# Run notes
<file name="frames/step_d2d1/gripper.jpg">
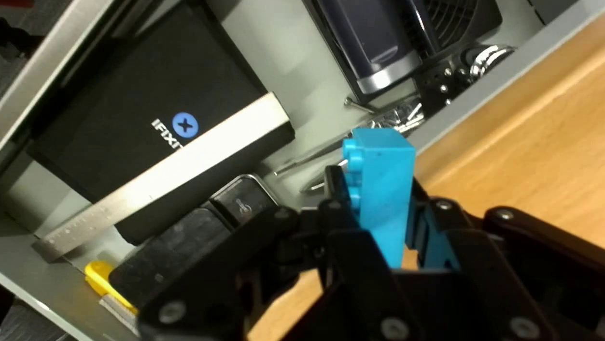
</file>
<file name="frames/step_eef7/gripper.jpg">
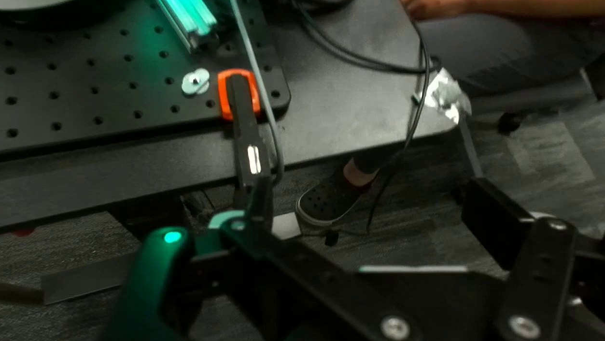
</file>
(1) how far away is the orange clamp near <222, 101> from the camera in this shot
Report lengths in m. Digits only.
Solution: 0.300
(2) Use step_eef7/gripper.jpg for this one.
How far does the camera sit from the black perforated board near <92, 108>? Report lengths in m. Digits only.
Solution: 0.287
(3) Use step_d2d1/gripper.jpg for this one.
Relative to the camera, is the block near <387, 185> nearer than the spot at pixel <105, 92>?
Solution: Yes.
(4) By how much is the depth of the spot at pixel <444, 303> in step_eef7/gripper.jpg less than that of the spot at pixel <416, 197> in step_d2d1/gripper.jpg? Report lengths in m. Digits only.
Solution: 0.056
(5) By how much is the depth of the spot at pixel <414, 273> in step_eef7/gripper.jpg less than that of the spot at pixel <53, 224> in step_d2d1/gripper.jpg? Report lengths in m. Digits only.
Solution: 0.310
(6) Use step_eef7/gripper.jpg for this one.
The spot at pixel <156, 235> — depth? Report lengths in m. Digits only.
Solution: 0.108
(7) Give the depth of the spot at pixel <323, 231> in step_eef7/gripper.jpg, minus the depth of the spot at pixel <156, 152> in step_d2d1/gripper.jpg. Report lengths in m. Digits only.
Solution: 0.743
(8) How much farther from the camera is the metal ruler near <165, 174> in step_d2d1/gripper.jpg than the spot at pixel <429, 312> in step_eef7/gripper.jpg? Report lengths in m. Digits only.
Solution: 0.214
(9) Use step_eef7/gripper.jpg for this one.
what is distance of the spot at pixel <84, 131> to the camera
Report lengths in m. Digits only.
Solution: 0.280
